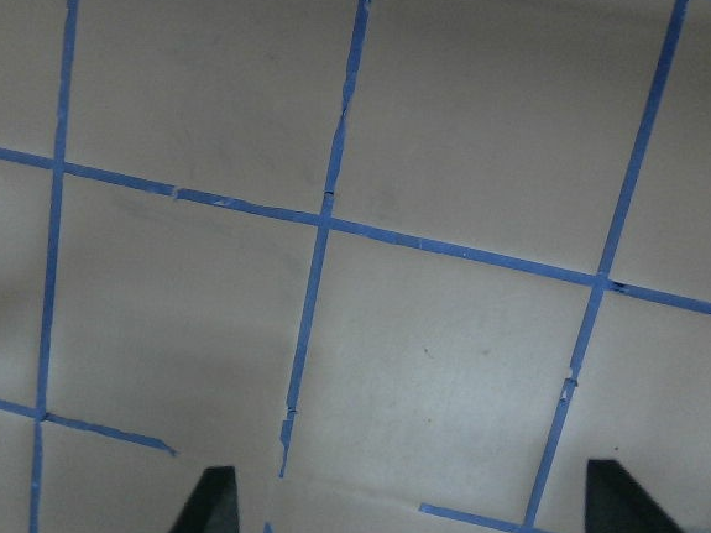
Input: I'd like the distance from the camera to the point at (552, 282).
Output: Around 48.5 cm.
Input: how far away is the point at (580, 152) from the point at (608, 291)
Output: Around 12.0 cm.
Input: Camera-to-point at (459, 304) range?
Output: Around 49.7 cm.
